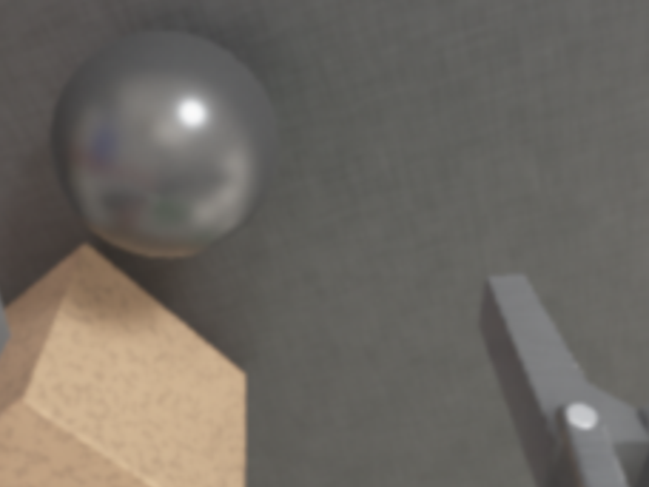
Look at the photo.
How far is the box at (101, 440) from me, looking through this camera in inches? Answer: Approximately 7 in.
Is pixel (69, 101) nearer to the camera than pixel (636, 400), or the other way round? Answer: Going with pixel (69, 101).
Tell me if pixel (118, 223) is nearer to the camera than 3.7 in. Answer yes or no. Answer: no
Measure pixel (636, 400) to the box at (101, 440), straight line. [inches] Answer: About 8 in, straight-line.
So how far away from us is pixel (143, 12) in this picture in inches? Answer: Approximately 7 in.
